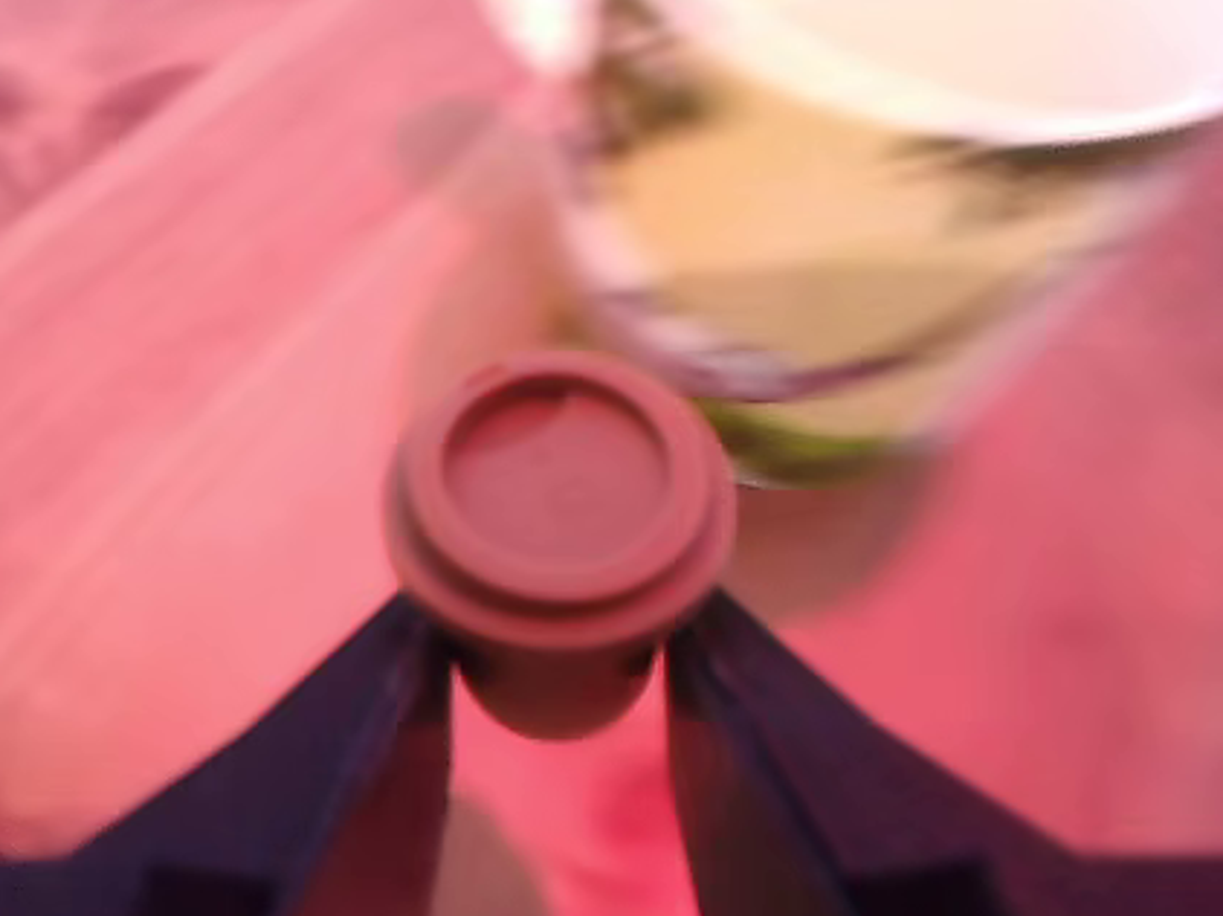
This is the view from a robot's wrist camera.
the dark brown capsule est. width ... 3 cm
